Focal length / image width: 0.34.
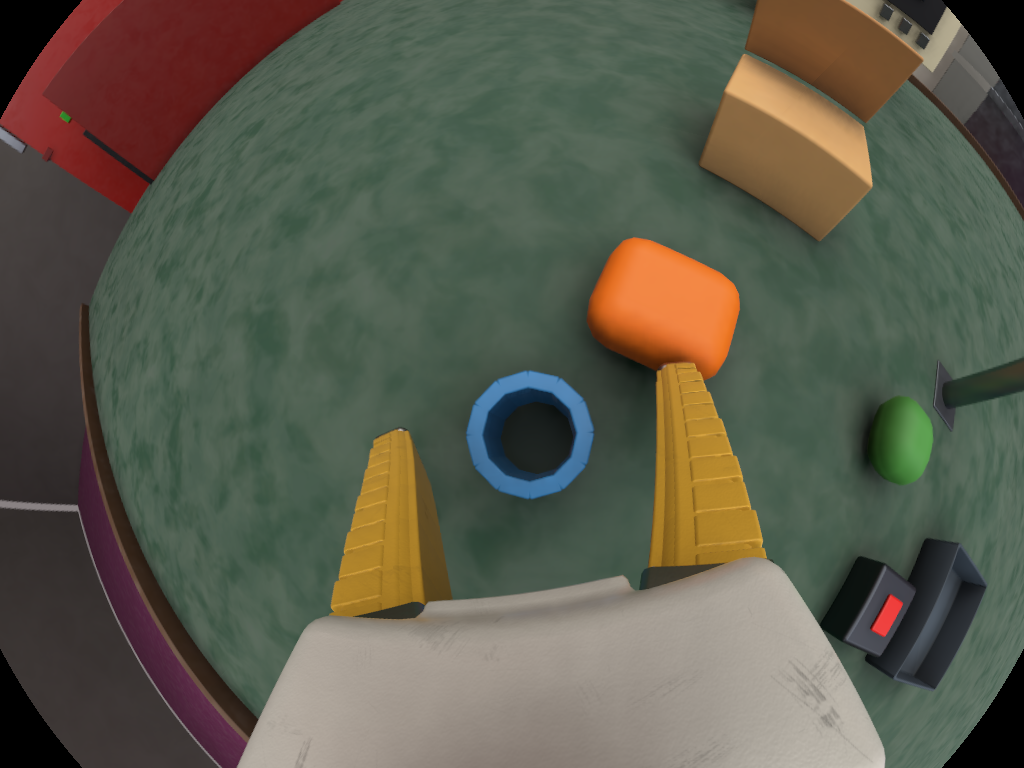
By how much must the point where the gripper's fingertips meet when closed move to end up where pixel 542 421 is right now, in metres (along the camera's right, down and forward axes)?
(0.006, 0.003, 0.029)

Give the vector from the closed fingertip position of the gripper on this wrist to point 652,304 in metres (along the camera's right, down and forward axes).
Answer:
(0.055, -0.056, -0.014)

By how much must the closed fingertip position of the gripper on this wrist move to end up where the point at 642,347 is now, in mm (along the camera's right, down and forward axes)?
(52, -36, -7)

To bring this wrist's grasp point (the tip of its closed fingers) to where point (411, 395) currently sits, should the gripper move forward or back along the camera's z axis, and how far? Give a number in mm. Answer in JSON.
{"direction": "forward", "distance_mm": 44}

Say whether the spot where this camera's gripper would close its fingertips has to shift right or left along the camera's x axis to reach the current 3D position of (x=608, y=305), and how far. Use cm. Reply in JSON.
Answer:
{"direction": "right", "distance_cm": 3.5}

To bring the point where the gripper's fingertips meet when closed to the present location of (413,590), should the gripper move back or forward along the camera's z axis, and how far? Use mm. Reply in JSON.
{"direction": "back", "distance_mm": 100}

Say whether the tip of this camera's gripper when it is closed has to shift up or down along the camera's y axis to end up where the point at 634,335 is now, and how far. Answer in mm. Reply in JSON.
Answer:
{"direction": "up", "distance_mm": 42}

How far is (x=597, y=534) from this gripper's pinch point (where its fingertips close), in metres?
0.08

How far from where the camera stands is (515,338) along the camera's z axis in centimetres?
20.7

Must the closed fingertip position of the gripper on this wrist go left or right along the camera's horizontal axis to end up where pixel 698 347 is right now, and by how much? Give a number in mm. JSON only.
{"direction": "right", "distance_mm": 77}

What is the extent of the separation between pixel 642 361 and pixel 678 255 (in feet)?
0.20

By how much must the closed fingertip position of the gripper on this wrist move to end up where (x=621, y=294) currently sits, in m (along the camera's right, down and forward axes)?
(0.041, -0.062, -0.010)

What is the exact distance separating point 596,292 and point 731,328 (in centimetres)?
7.3

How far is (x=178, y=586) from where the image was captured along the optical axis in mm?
217

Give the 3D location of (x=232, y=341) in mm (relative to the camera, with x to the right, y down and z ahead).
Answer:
(-262, -40, 250)

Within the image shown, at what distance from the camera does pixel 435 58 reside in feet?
0.98

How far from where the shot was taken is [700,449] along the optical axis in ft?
0.27

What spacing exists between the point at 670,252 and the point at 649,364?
0.06m

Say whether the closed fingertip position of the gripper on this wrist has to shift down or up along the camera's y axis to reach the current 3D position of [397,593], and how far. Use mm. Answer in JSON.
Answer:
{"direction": "down", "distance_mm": 28}

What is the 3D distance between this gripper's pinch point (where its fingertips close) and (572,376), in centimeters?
4.5
